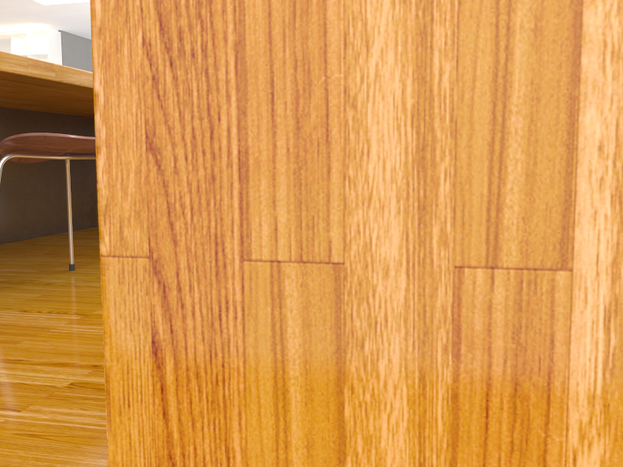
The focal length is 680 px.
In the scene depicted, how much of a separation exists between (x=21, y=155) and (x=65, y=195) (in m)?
1.52

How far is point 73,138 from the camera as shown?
161 cm

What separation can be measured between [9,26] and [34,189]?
27.1ft

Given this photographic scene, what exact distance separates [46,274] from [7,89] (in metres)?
0.58

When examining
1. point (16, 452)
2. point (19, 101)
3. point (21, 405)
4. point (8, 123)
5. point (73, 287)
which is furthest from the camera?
point (8, 123)

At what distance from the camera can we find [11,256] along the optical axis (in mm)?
2395

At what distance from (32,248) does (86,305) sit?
117 centimetres

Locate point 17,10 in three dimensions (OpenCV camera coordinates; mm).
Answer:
(-3911, -2960, 8912)

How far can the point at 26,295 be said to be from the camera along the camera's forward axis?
1694mm

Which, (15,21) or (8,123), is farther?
(15,21)

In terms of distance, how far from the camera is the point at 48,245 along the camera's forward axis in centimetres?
272

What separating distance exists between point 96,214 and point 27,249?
2.93ft

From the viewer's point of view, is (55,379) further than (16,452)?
Yes

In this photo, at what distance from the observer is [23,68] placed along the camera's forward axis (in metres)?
1.74

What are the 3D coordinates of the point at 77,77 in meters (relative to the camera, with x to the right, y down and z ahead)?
(-0.69, -0.46, 1.98)

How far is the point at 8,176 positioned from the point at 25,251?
446mm

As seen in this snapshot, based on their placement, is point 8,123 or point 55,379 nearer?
point 55,379

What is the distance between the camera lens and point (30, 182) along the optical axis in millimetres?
2926

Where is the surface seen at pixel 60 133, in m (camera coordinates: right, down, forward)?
(-1.17, -0.47, 3.14)

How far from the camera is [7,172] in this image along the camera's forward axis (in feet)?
9.10

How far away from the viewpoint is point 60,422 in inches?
34.2

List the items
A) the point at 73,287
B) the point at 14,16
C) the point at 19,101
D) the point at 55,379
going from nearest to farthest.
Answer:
1. the point at 55,379
2. the point at 73,287
3. the point at 19,101
4. the point at 14,16

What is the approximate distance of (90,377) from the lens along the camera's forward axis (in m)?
1.05
